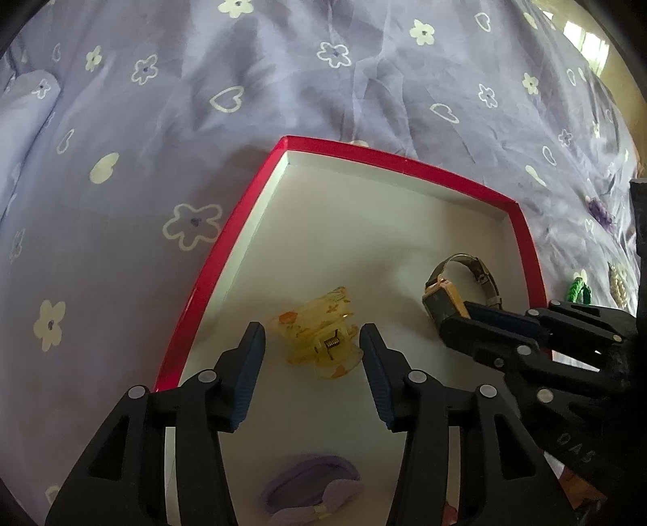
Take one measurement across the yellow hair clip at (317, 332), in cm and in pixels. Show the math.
Physical span ~ 4.0 cm
Opposite edges: (304, 303), (338, 378)
Span in pixels = sqrt((338 - 304)**2 + (378 - 303)**2) = 82 px
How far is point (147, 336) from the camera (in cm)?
11.5
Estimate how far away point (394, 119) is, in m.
0.217
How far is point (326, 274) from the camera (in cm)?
14.7
